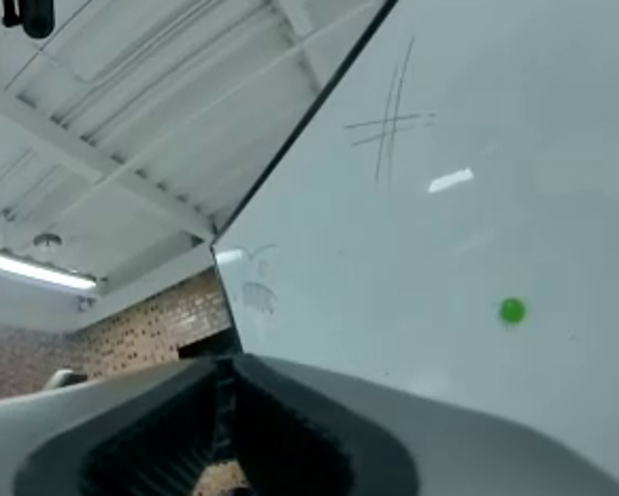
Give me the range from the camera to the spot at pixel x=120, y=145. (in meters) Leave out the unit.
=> 1.891
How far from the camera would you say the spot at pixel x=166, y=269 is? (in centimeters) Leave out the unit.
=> 335.1
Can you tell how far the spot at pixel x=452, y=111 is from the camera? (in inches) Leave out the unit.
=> 16.7
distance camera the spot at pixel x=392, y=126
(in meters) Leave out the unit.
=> 0.494
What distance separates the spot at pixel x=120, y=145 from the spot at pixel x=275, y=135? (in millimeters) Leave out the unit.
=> 1226
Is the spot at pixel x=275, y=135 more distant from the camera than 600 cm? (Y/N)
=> N
